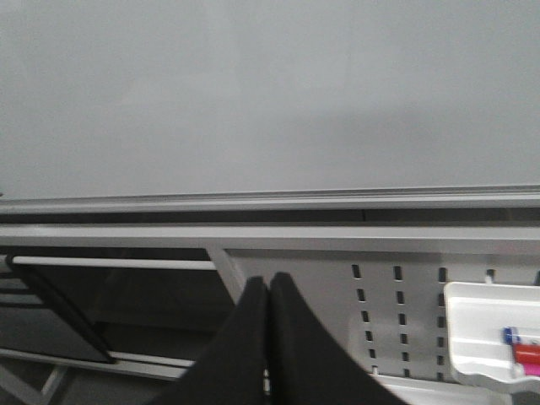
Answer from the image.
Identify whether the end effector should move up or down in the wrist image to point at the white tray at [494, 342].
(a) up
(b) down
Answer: b
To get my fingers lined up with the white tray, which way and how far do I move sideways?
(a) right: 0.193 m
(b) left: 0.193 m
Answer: a
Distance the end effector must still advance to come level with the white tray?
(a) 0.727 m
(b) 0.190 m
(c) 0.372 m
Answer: b
